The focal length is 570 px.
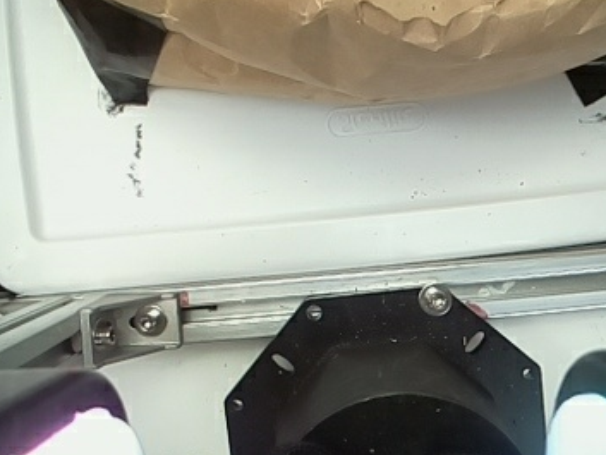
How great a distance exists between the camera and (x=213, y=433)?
1.082 ft

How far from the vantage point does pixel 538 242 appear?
0.291 m

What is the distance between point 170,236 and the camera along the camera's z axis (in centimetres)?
30.9

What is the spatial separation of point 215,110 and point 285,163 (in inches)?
1.88

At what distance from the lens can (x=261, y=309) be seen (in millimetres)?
316

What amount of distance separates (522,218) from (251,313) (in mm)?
155

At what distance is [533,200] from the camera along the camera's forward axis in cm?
29.1

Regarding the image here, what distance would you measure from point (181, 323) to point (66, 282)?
0.067m

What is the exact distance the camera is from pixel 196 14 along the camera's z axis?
177 mm

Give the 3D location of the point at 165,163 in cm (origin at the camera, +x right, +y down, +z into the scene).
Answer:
(-7.5, -3.4, 30.9)

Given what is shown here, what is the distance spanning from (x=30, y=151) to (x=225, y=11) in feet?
0.634

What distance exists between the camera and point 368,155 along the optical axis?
298 millimetres

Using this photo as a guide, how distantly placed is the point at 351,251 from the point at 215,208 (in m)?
0.076

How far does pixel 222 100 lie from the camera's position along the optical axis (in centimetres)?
30.4

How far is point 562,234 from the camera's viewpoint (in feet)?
0.952

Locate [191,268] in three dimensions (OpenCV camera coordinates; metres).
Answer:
(-0.060, 0.022, 0.309)

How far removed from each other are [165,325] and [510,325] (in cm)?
18.7

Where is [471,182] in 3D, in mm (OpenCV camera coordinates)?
(88, -23, 294)
